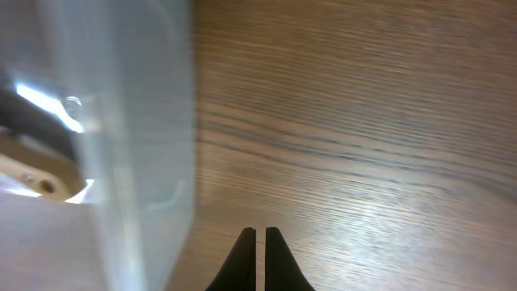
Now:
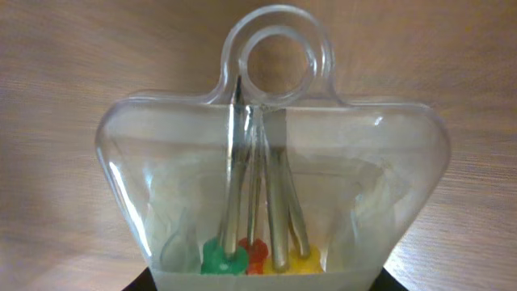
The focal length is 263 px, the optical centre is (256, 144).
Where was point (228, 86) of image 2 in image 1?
out of view
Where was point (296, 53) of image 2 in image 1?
out of view
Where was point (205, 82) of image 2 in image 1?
out of view
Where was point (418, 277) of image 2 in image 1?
out of view
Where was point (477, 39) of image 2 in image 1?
out of view
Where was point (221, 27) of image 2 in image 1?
out of view
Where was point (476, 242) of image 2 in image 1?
out of view
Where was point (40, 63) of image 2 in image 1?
out of view
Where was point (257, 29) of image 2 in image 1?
out of view
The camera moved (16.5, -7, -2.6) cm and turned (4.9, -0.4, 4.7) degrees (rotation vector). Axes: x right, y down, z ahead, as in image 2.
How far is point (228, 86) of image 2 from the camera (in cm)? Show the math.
Match in image 1: out of view, so can't triangulate
Depth by eye ≈ 13.8 cm
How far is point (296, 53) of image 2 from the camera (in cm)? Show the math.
Match in image 1: out of view, so can't triangulate
Depth by eye ≈ 13.0 cm
